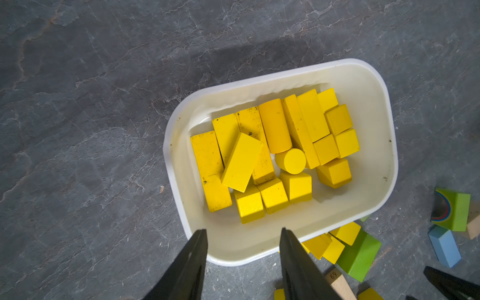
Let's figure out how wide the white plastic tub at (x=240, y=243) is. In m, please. Approximately 0.162 m.
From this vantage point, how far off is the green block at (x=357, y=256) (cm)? It's 23.4 cm away.
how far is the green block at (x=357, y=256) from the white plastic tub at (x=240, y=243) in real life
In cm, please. I get 17.8 cm.
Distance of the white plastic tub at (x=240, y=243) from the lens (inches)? About 7.1 in from the camera.
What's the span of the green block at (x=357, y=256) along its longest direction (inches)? My estimate is 2.3 in.
